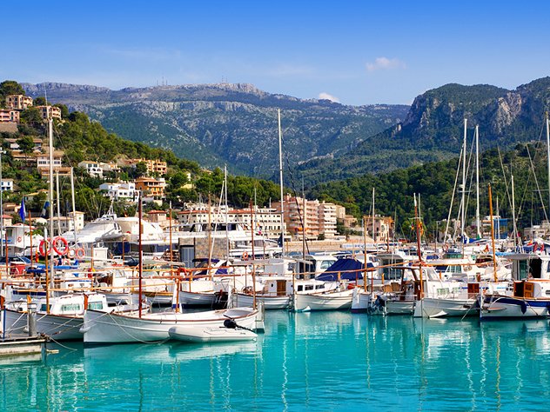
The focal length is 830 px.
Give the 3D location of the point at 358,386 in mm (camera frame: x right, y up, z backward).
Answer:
(2473, -5320, -24389)

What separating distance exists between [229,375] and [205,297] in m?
16.4

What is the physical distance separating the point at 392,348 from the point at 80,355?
38.0 ft

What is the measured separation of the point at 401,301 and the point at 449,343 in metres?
7.58

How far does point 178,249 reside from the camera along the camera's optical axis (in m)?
63.9

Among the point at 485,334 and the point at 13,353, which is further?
the point at 485,334

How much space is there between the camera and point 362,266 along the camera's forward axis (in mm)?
48844

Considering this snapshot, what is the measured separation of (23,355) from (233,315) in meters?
8.57

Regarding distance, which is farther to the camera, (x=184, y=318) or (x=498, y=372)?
(x=184, y=318)

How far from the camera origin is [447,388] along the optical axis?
24.0m

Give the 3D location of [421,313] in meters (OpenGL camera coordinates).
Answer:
(6.72, -4.93, -37.99)

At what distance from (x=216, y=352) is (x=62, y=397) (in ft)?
26.1

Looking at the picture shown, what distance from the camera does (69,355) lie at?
94.3 ft

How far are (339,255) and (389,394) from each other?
42684 millimetres

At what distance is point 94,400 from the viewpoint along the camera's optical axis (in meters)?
22.8

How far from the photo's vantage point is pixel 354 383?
24.8 metres

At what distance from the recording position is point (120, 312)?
103ft

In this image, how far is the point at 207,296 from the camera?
4245 cm

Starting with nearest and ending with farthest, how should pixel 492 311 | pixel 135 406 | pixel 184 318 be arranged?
pixel 135 406, pixel 184 318, pixel 492 311

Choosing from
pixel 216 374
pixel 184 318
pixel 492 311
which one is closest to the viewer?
pixel 216 374

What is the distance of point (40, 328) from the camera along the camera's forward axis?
30.3m

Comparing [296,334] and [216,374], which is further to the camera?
[296,334]

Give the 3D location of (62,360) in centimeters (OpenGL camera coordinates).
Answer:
(-725, -526, -2804)
